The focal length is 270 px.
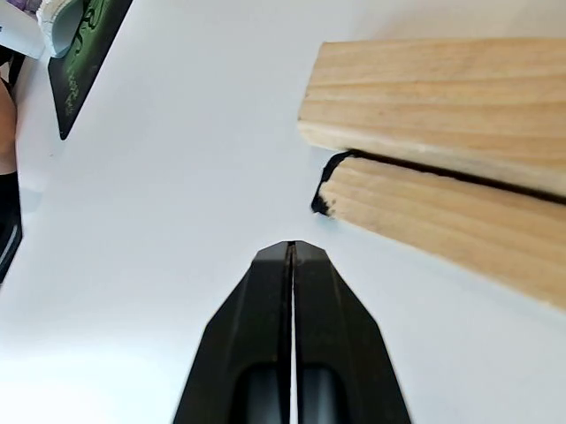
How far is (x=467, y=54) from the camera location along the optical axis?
93 mm

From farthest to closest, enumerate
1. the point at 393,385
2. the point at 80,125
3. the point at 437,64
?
the point at 80,125 > the point at 437,64 > the point at 393,385

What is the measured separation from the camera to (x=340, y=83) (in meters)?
0.12

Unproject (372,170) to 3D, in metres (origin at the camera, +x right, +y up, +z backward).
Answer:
(0.036, 0.027, -0.116)

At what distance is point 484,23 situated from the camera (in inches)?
4.02

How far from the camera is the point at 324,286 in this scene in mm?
68

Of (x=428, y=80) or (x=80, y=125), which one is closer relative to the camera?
(x=428, y=80)

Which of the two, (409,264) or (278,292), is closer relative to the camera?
(278,292)

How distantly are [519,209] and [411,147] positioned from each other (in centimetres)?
4.0

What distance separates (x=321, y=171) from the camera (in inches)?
5.21

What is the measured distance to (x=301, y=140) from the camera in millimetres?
142

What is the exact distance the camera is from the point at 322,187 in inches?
5.06

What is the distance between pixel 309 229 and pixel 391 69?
0.248 feet

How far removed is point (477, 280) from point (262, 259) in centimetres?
7.3

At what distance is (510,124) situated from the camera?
0.08 meters

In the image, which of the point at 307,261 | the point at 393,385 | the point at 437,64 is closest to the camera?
the point at 393,385

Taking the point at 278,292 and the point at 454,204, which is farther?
the point at 454,204

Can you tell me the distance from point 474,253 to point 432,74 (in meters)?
0.07

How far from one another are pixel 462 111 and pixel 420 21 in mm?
54

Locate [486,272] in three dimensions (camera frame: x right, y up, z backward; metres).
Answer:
(0.065, -0.013, -0.088)

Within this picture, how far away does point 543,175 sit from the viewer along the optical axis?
7.9cm

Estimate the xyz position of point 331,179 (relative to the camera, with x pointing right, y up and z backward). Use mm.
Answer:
(20, 25, -127)

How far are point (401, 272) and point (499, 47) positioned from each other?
0.272 ft
